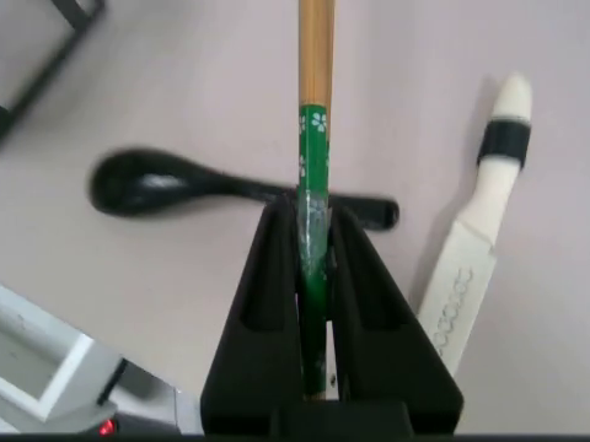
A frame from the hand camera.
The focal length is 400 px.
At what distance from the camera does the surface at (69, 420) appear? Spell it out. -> Forty-nine centimetres
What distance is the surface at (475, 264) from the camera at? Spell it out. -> Twenty-one centimetres
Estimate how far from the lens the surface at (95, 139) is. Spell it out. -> Twenty-three centimetres
